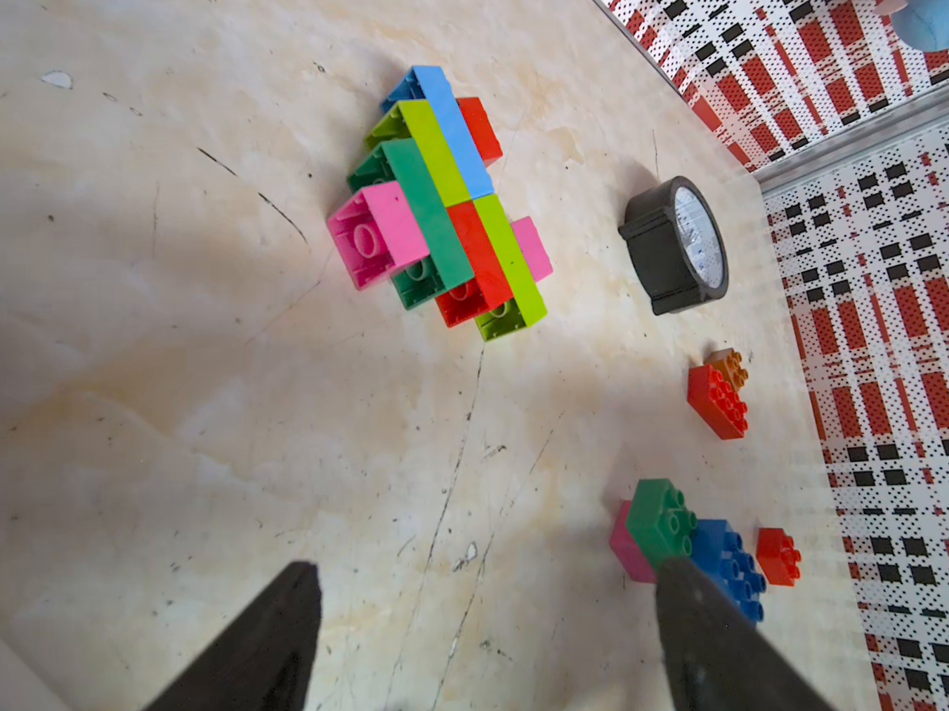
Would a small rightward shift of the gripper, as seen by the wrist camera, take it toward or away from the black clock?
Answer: toward
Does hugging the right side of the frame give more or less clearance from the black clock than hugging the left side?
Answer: less
